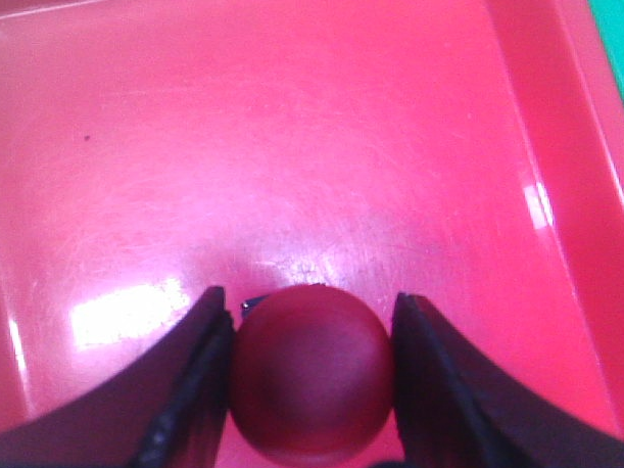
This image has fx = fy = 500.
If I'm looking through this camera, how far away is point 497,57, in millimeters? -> Approximately 217 mm.
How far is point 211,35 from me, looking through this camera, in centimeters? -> Approximately 20.2 cm.
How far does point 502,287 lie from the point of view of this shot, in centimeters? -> Approximately 20.5 cm.
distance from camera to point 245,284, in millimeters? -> Approximately 194 mm.
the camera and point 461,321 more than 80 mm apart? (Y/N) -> Y.
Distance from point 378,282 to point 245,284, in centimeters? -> Approximately 5.2 cm.
